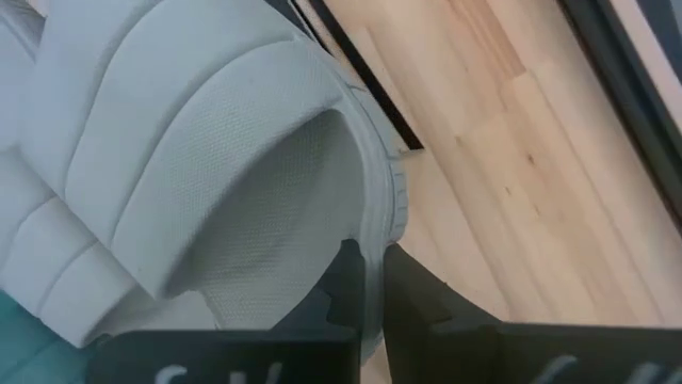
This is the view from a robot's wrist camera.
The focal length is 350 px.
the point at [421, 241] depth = 12.3 in
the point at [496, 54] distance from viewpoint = 10.9 in
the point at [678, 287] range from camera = 10.5 in
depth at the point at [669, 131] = 9.5 in
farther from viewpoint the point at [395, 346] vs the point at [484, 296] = the point at [484, 296]
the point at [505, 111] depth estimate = 11.0 in
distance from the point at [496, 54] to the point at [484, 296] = 8.0 in
